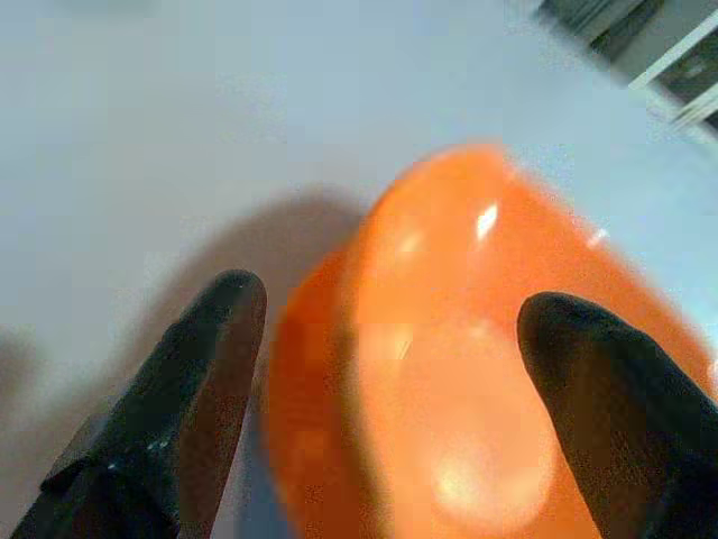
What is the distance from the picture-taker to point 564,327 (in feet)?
0.29

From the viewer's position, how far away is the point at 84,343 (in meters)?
0.14

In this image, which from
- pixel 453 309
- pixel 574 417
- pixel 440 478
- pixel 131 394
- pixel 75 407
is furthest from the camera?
pixel 453 309

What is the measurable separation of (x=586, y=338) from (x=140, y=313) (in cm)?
13.2

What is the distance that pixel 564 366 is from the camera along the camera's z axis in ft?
0.28

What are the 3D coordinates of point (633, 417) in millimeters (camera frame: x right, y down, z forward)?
(40, 21, 67)

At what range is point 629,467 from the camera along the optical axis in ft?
0.22

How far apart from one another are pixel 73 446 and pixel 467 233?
0.572 ft

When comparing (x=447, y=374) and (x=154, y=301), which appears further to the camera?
(x=447, y=374)

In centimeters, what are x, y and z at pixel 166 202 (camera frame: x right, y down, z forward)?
(-7.5, -2.7, 17.4)

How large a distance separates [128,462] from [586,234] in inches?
8.32

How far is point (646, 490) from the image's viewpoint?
0.212 ft

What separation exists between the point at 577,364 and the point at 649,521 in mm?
26

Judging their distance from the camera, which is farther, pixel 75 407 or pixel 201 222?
pixel 201 222

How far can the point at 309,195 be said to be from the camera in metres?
0.21

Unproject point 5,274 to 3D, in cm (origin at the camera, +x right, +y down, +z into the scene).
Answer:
(-10.7, 0.0, 13.5)

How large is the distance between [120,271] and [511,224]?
0.535 feet

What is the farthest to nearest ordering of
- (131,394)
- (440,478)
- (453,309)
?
(453,309), (440,478), (131,394)

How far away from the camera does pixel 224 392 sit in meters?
0.07

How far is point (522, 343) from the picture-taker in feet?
0.35

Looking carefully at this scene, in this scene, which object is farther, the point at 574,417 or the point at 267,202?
the point at 267,202

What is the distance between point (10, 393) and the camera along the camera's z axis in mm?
123

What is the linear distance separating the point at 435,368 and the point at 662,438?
0.13m
